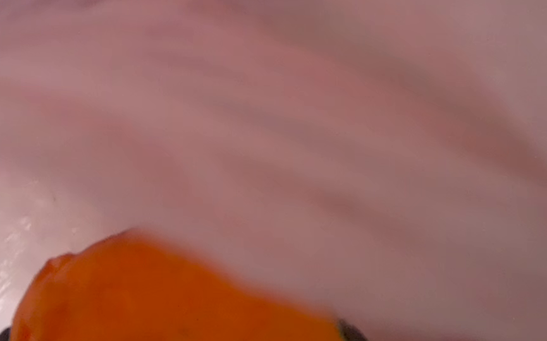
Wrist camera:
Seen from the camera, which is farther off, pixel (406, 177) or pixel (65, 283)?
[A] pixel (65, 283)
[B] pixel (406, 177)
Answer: B
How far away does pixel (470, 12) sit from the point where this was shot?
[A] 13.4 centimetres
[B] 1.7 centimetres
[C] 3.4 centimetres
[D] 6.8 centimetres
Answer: A
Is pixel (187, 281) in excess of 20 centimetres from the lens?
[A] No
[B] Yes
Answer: A
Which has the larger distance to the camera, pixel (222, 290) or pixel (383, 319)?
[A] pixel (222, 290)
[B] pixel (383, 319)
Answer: B
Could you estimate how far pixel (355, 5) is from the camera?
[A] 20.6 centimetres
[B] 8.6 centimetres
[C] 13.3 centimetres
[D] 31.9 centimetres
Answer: C
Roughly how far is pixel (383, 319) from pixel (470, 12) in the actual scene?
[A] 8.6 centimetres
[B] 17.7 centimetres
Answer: A
